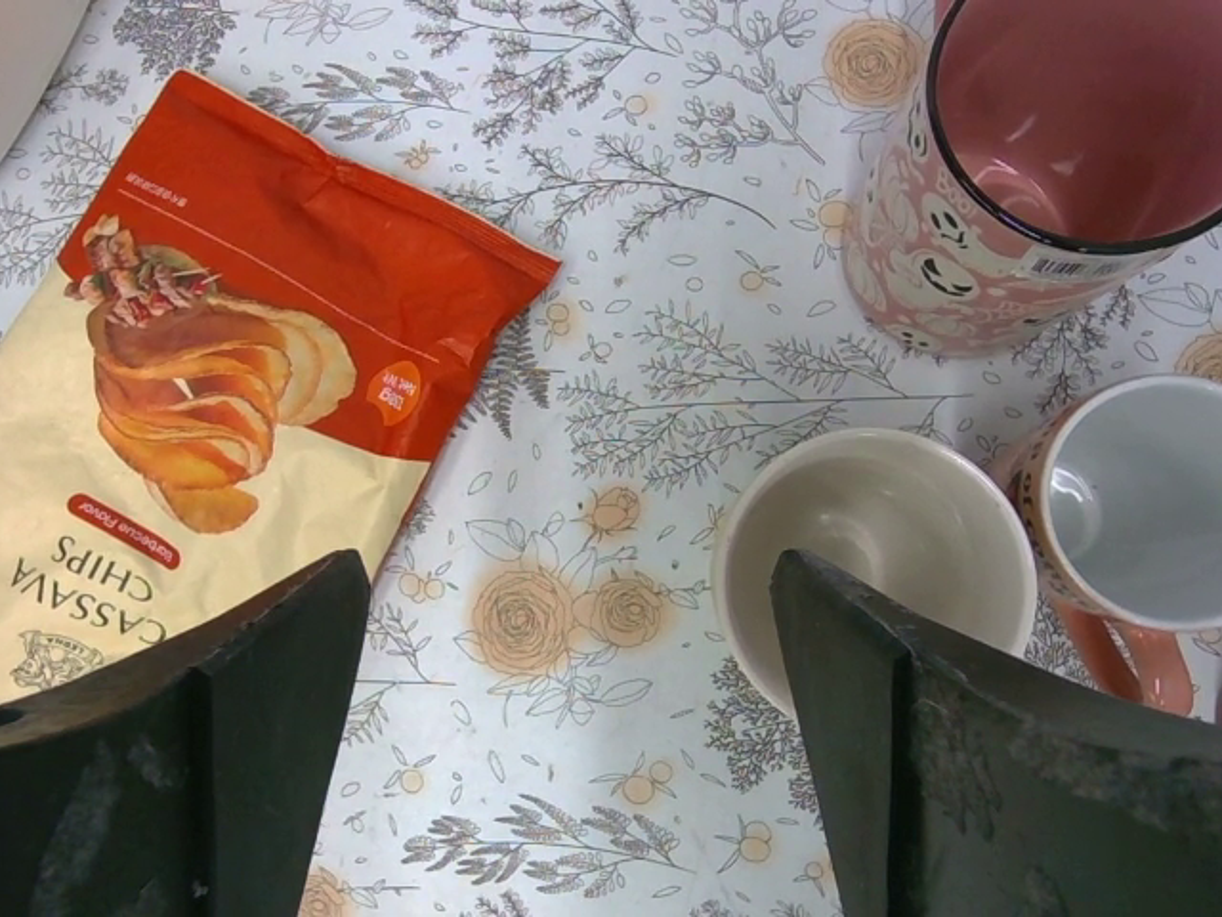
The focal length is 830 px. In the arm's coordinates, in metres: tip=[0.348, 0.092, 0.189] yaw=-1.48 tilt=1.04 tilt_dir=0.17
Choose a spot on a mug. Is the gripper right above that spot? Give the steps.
Mug: at (1091, 128)
Where the gripper would land: (637, 586)
Offset right in the picture: about 0.154 m
Offset up in the picture: about 0.145 m
Picture right, in the arm's axes = (cos(yaw), sin(yaw)) = (cos(-1.48), sin(-1.48)) = (0.091, -0.996)
Picture up, in the arm's axes = (-sin(yaw), cos(yaw)) = (0.996, 0.091)
Move = offset right * picture right + offset up * picture up = 0.154 * (0.091, -0.996) + 0.145 * (0.996, 0.091) = (0.158, -0.140) m
Goal = tip + move = (0.348, 0.092) + (0.158, -0.140) = (0.506, -0.048) m
Length of the move = sqrt(0.158^2 + (-0.140)^2) = 0.211 m
Lined up (within 0.02 m)? 0.211 >= 0.02, so no
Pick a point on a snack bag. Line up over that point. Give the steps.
Snack bag: at (197, 430)
Where the gripper would land: (637, 586)
Offset right in the picture: about -0.168 m
Offset up in the picture: about 0.061 m
Picture right, in the arm's axes = (cos(yaw), sin(yaw)) = (cos(-1.48), sin(-1.48)) = (0.091, -0.996)
Picture up, in the arm's axes = (-sin(yaw), cos(yaw)) = (0.996, 0.091)
Move = offset right * picture right + offset up * picture up = -0.168 * (0.091, -0.996) + 0.061 * (0.996, 0.091) = (0.045, 0.173) m
Goal = tip + move = (0.348, 0.092) + (0.045, 0.173) = (0.393, 0.265) m
Length of the move = sqrt(0.045^2 + 0.173^2) = 0.179 m
Lined up already (within 0.02 m)? 0.179 >= 0.02, so no
